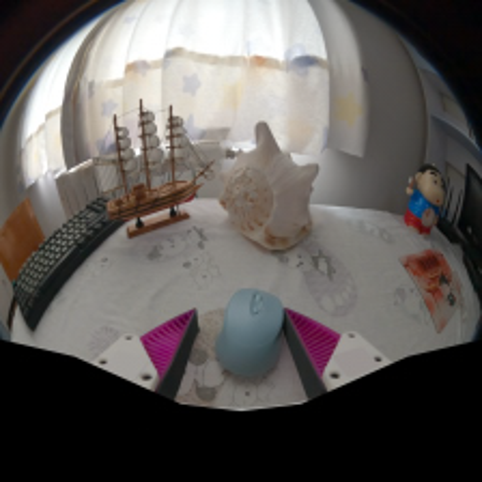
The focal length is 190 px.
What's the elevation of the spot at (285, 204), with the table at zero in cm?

7.1

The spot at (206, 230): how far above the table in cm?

0.0

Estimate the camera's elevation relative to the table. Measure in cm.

19.1

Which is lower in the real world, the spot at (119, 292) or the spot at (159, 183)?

spot at (119, 292)

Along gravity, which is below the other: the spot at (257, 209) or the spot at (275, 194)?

spot at (257, 209)

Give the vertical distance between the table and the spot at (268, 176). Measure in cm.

10.4

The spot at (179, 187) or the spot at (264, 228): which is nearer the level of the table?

spot at (264, 228)

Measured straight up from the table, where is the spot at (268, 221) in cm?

4.1

